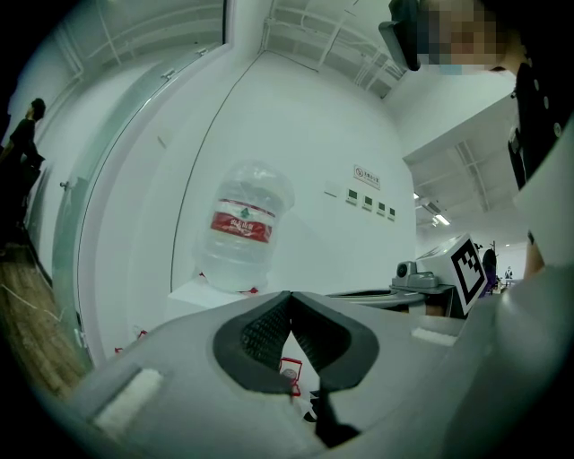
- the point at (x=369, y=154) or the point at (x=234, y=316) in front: the point at (x=234, y=316)
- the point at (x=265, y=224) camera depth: 41.2 centimetres
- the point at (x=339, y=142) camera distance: 81.7 centimetres
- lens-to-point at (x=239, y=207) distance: 37.2 centimetres
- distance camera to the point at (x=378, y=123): 101.0 centimetres
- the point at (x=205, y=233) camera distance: 37.9 centimetres
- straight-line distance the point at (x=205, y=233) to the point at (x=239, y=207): 13.6 centimetres
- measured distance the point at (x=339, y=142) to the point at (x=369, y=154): 28.7 centimetres
